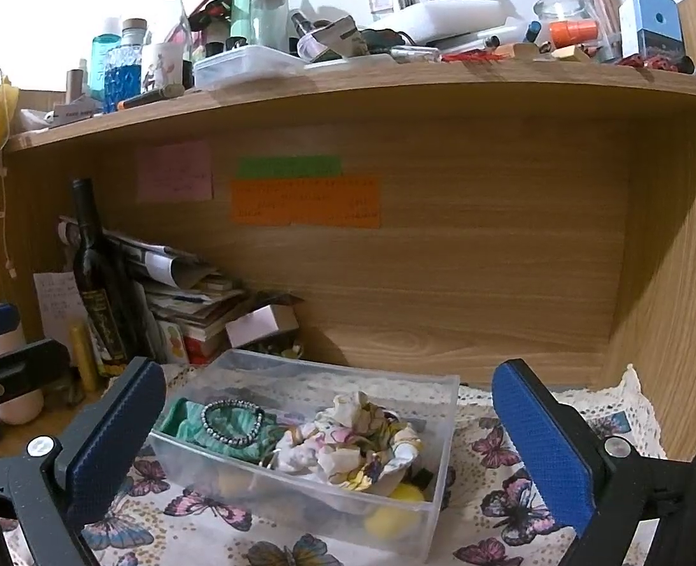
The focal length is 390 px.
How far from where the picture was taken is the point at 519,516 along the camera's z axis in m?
0.268

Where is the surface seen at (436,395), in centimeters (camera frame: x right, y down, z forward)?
(8.9, 11.4, 37.8)

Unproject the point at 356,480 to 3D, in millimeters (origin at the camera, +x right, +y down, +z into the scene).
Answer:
(7, 137, 246)

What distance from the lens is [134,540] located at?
240 millimetres

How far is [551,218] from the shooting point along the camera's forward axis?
0.419m

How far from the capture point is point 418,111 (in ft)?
1.167

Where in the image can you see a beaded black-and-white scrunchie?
(232, 420)

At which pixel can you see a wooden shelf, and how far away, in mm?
(369, 86), 231 mm

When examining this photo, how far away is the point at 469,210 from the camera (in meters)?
0.444

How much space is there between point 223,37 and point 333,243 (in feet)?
0.960

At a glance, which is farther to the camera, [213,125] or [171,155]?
[171,155]

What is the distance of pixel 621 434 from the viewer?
0.318 m

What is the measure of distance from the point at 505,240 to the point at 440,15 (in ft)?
0.918

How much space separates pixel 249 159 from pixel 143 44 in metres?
0.213

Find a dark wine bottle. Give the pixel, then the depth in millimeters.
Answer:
(99, 278), 392 millimeters

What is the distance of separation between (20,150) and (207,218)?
291mm

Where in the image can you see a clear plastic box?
[312,510]

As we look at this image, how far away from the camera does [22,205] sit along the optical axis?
398 millimetres

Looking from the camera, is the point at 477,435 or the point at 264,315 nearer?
the point at 477,435

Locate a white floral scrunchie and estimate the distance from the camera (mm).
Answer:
(344,443), 255 mm

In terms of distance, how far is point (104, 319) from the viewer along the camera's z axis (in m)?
0.397
